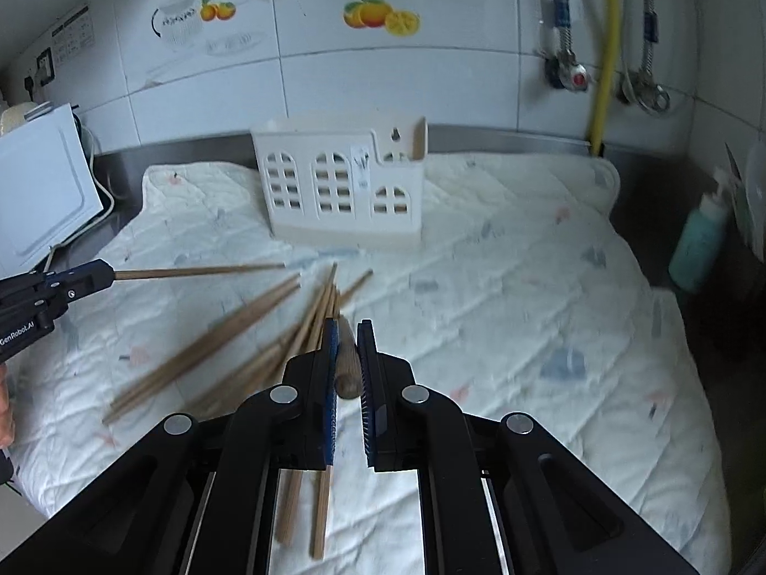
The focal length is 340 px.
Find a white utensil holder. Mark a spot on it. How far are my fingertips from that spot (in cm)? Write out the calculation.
Where the fingertips would meet: pixel (345, 338), depth ≈ 12.9 cm
White utensil holder: pixel (342, 178), depth ≈ 35.6 cm
Forward = object depth − fingertip depth = 35.6 − 12.9 = 22.7 cm
Right of the fingertips ≈ -0.2 cm
Down from the fingertips ≈ -10.6 cm
Total distance = √(forward² + right² + down²) = √(22.7² + (-0.2)² + (-10.6)²) = 25.1 cm
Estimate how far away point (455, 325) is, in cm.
28.4
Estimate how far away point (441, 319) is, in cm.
29.3
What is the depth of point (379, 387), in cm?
8.4
